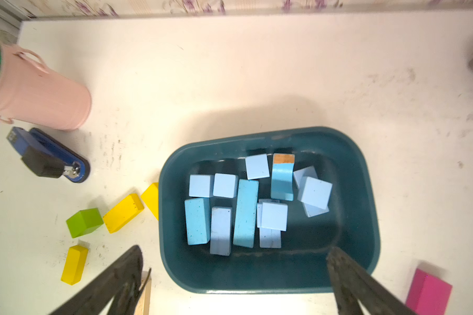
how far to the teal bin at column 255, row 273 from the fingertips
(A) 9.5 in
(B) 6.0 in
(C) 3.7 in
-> (B)
